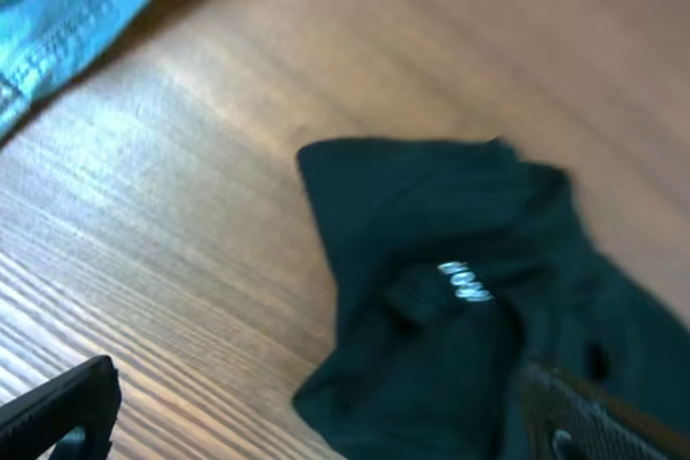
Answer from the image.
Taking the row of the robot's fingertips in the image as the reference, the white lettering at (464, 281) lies above it.
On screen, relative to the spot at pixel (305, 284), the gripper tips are lower.
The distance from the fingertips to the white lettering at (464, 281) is 7 in.
